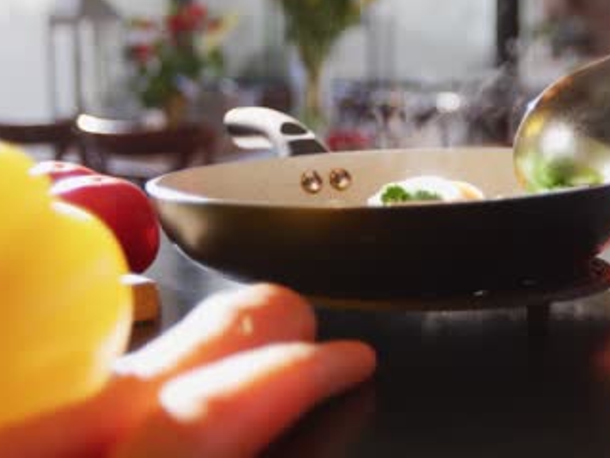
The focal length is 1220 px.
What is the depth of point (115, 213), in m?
0.792
